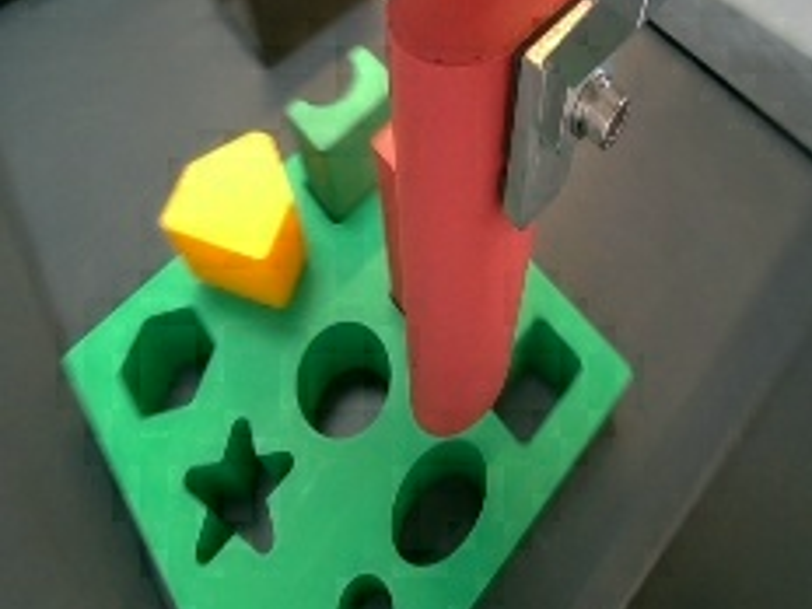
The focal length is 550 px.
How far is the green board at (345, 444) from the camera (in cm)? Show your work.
Real size ≈ 22.9 cm
Edge pixels: (175, 263), (482, 589)
Size in pixels = √((482 − 175)² + (589 − 263)²) = 448 px
Depth = focal length × real size / size in pixels = 550 × 22.9 / 448 = 28.1 cm
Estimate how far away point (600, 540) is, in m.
0.315
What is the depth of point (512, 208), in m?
0.142
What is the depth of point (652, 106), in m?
0.456
